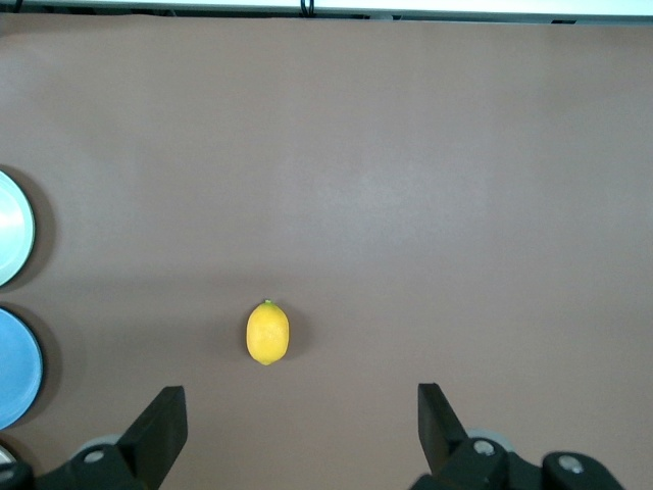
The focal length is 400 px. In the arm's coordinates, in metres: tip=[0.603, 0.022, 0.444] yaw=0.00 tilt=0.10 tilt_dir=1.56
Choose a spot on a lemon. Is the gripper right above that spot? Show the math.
Lemon: pixel (268, 329)
Spot straight below the gripper: (319, 279)
Error right in the image: about -0.070 m
Error up in the image: about -0.062 m
Image right, in the arm's axes = (cos(yaw), sin(yaw)) = (cos(0.00), sin(0.00)) = (1.000, 0.000)
Image up, in the arm's axes = (-sin(yaw), cos(yaw)) = (0.000, 1.000)
Move = error right * image right + error up * image up = -0.070 * (1.000, 0.000) + (-0.062) * (0.000, 1.000) = (-0.070, -0.062) m
Target = tip + move = (0.603, 0.022) + (-0.070, -0.062) = (0.533, -0.040) m
Distance to move = sqrt((-0.070)^2 + (-0.062)^2) = 0.094 m
Lined up (within 0.02 m)? 0.094 >= 0.02, so no
